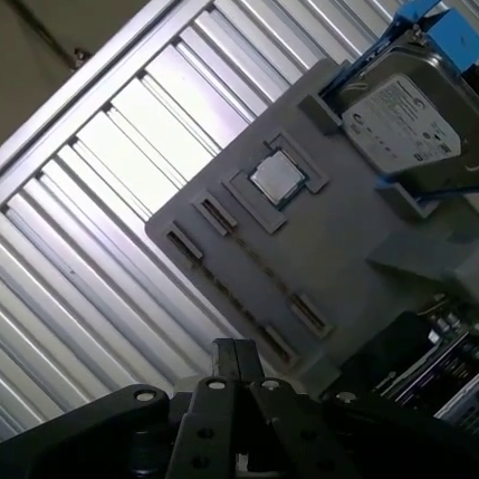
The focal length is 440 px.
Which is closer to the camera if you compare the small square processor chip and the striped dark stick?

The striped dark stick.

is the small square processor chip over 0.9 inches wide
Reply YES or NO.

YES.

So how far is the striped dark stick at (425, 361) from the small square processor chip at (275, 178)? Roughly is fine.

About 6 inches.

